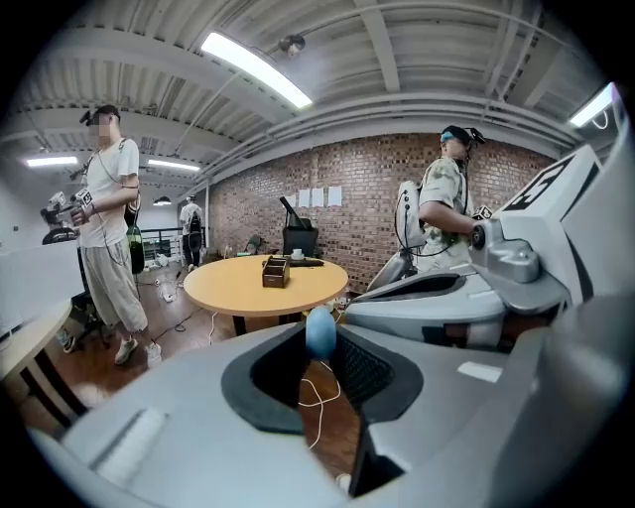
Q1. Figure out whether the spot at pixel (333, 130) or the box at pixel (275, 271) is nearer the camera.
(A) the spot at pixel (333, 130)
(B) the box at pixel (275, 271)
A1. B

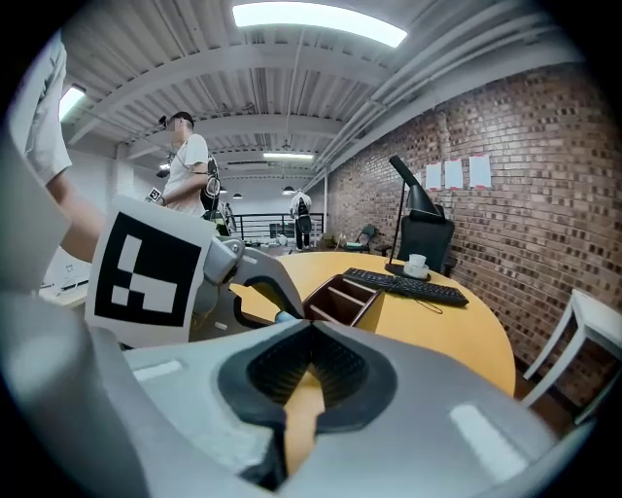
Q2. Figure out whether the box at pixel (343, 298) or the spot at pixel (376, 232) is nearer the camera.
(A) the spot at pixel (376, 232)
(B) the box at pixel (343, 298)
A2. B

